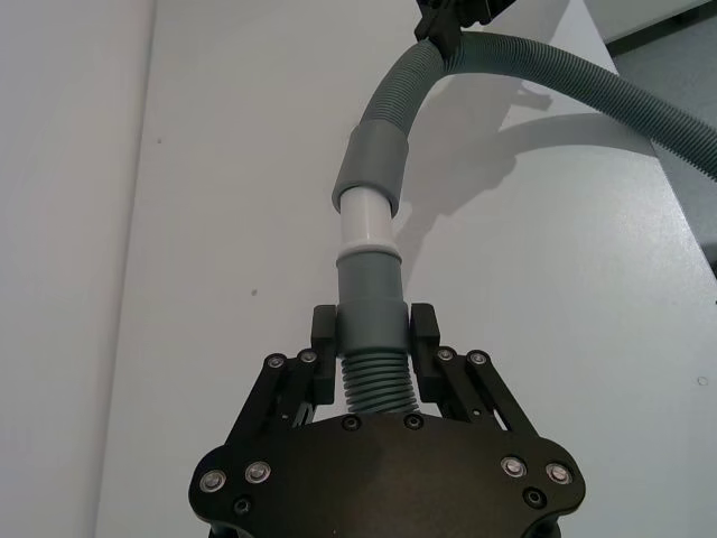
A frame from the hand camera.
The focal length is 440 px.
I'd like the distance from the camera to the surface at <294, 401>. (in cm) The surface at <294, 401> sits about 13.2 cm away.
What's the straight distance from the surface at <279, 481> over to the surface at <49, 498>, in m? About 0.321 m, straight-line.
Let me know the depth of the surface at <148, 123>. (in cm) Roughly 52.2 cm.
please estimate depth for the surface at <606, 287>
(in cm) That's 28.0 cm.
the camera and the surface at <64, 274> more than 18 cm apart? Yes
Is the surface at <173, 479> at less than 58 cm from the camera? Yes
